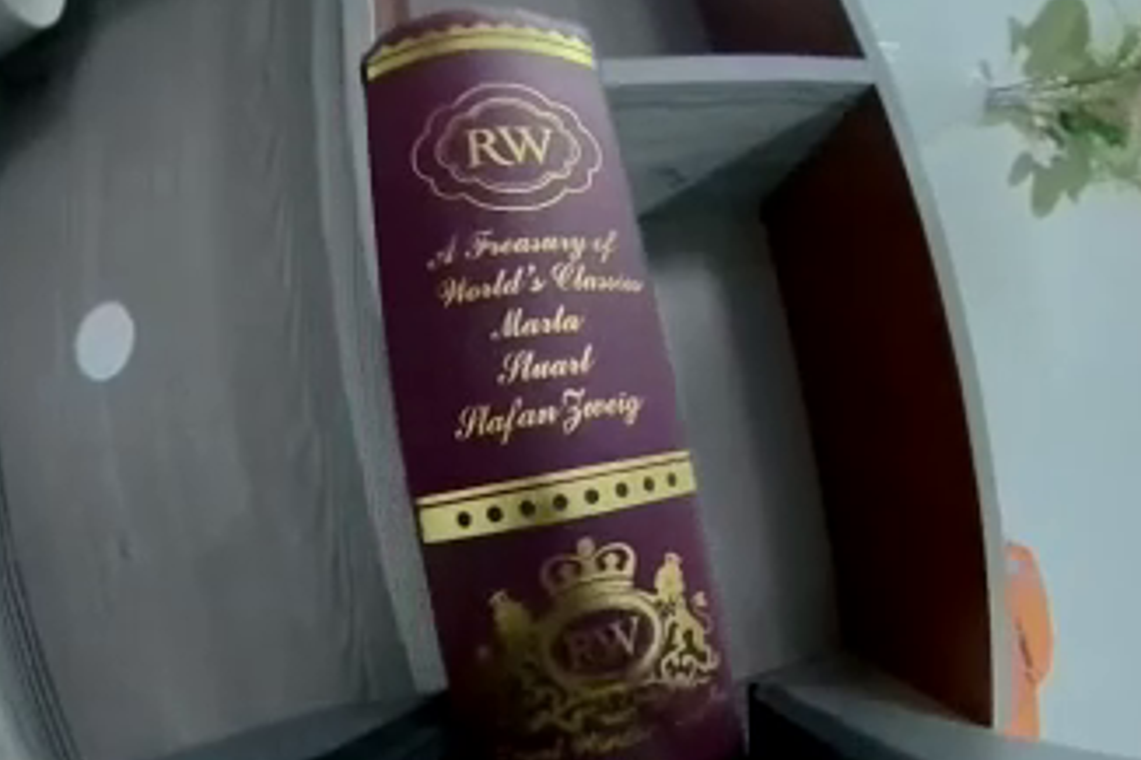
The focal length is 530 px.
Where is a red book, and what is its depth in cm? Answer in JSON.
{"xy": [544, 453], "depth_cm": 7.6}
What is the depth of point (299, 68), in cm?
27.4
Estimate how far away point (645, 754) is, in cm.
7.4
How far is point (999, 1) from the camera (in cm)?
41.3
